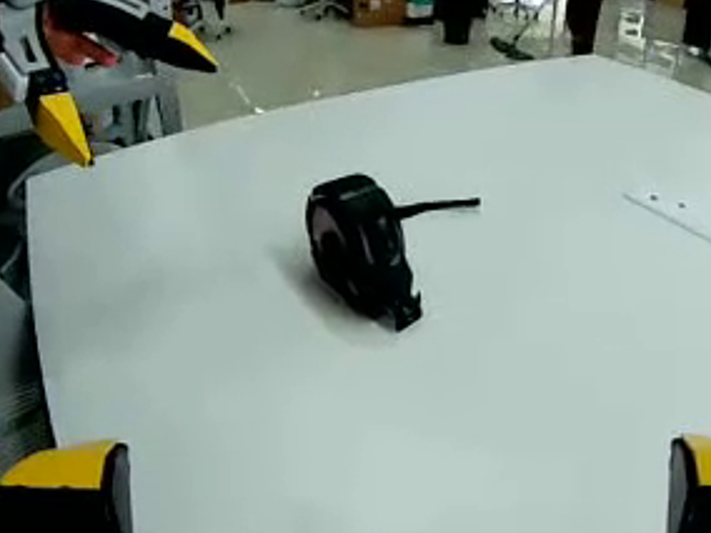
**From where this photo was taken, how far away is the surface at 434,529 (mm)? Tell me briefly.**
Maybe 247 mm.

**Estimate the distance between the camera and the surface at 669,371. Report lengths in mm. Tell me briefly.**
The depth is 318 mm.

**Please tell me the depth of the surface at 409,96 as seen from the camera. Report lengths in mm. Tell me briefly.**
That's 775 mm.

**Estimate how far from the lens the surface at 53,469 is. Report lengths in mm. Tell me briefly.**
96 mm or so.

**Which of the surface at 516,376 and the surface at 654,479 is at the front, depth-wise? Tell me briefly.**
The surface at 654,479.

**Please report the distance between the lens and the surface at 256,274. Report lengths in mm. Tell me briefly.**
It's roughly 425 mm from the lens.

